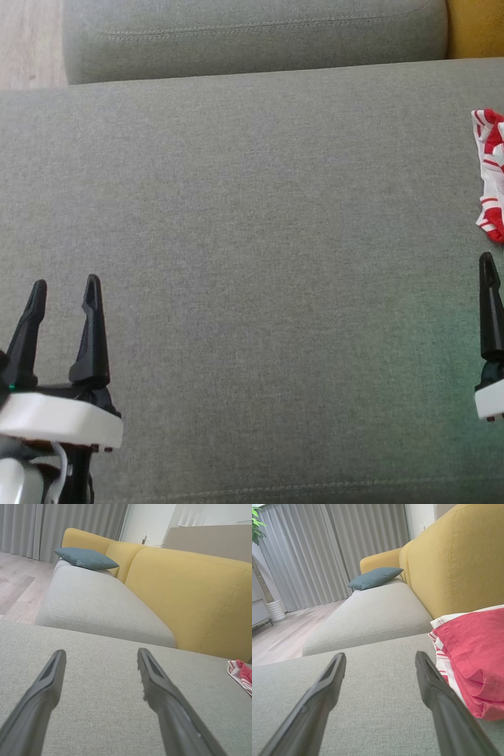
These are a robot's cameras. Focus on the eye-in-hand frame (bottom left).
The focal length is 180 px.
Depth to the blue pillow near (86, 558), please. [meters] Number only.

1.621

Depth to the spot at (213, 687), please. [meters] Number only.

0.402

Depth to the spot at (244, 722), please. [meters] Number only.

0.334

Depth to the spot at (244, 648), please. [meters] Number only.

0.788

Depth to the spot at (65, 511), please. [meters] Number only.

3.122

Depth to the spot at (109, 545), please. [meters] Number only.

2.654

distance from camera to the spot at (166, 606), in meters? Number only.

0.975

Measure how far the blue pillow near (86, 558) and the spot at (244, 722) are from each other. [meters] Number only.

1.619

